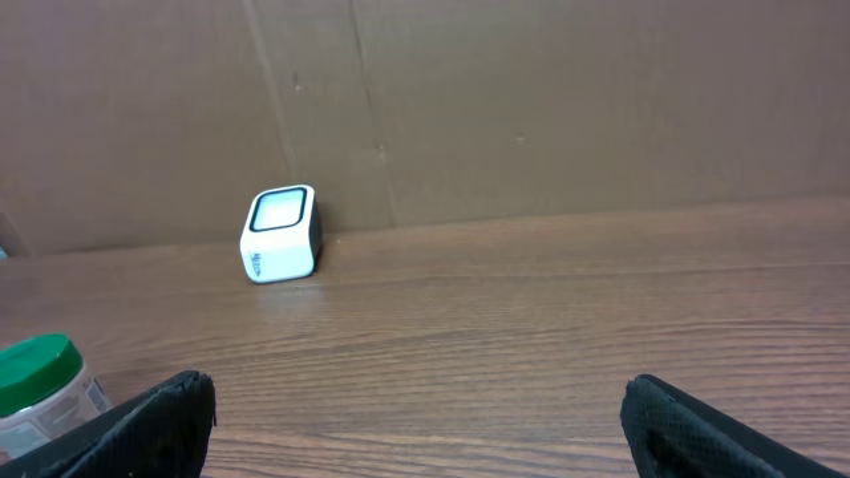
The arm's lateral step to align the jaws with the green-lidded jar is 10.8 inches to the left.
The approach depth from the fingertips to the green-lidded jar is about 6.5 inches.
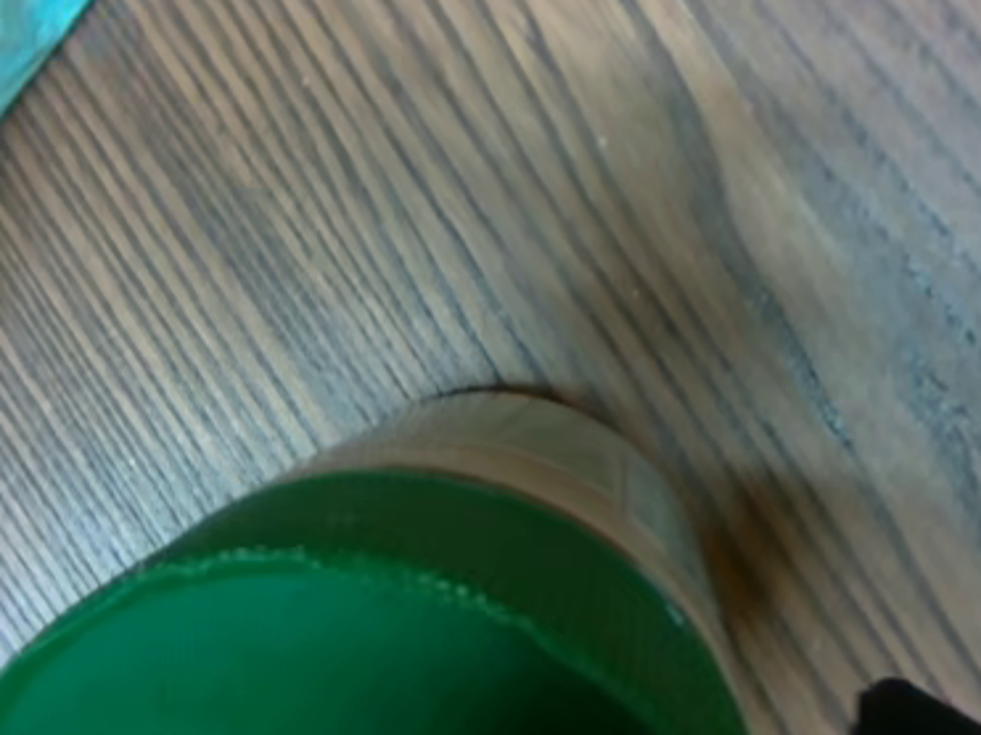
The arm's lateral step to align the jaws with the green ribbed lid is 0.2 inches to the left.
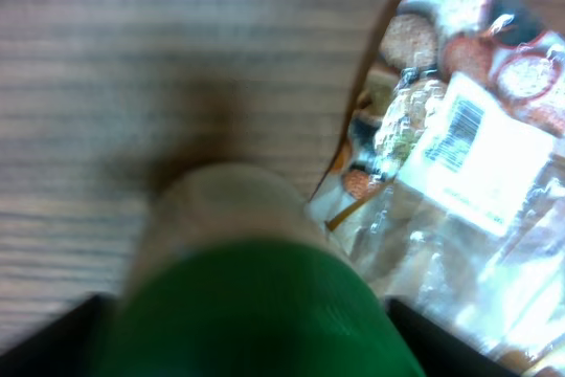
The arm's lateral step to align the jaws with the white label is 3.1 inches to the right.
